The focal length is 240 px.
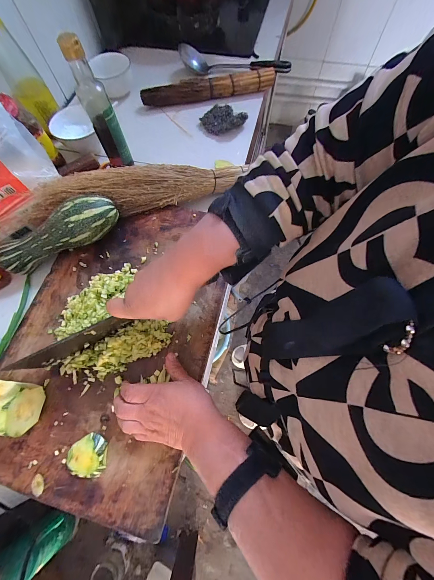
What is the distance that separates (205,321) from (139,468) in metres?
0.21

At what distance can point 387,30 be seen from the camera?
1.63 metres

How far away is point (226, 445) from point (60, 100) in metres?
0.88

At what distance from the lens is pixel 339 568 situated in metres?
0.18

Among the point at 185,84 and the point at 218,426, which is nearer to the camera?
the point at 218,426

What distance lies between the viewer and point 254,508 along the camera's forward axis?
0.713 feet

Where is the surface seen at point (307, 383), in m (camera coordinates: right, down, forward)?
(0.082, 0.084, 0.221)

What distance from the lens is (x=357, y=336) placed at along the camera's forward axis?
0.16 m

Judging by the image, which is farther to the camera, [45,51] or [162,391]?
[45,51]

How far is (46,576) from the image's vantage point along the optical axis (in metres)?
0.85

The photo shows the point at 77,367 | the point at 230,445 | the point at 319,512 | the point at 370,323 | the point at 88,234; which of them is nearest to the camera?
the point at 370,323

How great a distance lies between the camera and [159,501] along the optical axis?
31.2 cm

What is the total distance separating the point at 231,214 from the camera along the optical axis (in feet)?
0.80

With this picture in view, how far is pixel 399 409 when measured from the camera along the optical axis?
0.15m

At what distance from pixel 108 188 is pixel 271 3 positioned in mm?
1253

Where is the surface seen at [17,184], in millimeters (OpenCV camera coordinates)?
(-320, -169, 394)

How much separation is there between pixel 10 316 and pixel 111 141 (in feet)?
1.22

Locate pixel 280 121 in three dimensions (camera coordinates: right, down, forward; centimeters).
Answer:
(40.2, -107.4, 156.1)

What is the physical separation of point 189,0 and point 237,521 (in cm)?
95.3

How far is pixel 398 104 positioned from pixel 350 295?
0.13m

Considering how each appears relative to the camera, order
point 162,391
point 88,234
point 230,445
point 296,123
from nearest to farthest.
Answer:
point 230,445 < point 162,391 < point 88,234 < point 296,123

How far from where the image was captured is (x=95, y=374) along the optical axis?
1.204ft

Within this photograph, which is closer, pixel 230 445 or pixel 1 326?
pixel 230 445
